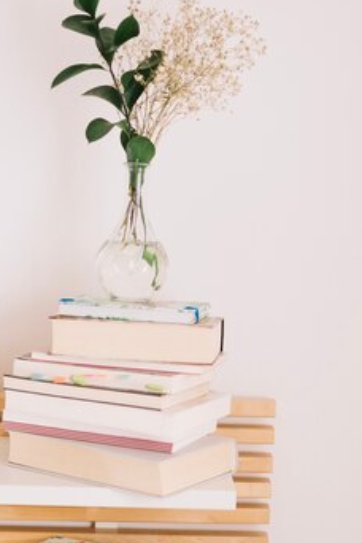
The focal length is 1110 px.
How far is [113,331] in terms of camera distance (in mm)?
1678

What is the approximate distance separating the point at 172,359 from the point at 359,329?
53 cm

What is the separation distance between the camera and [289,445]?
2076 millimetres

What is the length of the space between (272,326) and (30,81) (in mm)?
637

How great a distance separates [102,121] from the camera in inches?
69.1

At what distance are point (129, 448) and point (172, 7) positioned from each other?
0.85 meters

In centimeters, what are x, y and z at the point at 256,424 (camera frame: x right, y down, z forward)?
(14, 28, 204)

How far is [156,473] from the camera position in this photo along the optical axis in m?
1.59

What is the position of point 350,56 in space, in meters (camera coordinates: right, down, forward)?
(0.32, -0.40, 2.06)

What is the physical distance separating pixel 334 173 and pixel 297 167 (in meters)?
0.07

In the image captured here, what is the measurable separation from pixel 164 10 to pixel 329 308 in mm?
633

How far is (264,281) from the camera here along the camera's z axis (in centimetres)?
206

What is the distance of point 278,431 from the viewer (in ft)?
6.79

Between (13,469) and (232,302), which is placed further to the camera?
(232,302)

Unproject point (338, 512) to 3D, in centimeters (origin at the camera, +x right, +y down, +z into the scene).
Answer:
(29, 45, 208)

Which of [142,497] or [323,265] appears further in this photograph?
[323,265]

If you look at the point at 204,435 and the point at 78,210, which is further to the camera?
the point at 78,210

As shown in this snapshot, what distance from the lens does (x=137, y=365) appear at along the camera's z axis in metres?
1.65

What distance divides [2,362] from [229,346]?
16.6 inches

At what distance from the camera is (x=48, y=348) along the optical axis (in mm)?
2071

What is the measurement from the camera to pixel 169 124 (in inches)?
79.7
